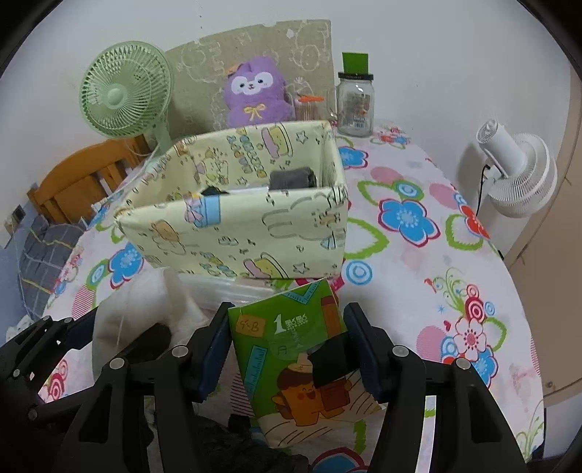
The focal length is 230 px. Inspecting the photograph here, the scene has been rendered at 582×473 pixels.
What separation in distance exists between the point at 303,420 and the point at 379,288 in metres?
0.144

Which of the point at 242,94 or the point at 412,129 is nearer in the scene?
the point at 242,94

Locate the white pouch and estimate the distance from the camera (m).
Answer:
(138, 314), 0.092 m

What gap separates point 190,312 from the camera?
0.113 m

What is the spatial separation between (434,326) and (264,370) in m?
0.156

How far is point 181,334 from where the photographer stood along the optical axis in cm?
10.9

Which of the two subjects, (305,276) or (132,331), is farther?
(305,276)

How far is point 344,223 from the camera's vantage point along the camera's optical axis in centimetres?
15.3

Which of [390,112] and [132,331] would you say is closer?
[132,331]

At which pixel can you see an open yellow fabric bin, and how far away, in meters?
[236, 233], 0.158 meters

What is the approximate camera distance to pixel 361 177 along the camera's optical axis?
1.039ft

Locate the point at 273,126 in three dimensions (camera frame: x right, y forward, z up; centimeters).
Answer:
(-2.1, 24.3, 13.1)

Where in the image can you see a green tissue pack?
(299, 361)

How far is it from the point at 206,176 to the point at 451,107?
2.208ft

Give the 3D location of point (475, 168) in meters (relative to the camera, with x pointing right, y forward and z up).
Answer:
(0.653, 0.573, 0.255)

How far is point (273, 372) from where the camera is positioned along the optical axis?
83 mm

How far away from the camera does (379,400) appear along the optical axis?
0.057 m

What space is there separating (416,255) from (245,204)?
181 mm

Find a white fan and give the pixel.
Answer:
[518, 175]

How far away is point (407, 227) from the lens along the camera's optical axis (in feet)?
0.785

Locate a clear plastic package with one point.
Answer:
(226, 288)

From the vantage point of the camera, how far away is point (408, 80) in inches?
16.77
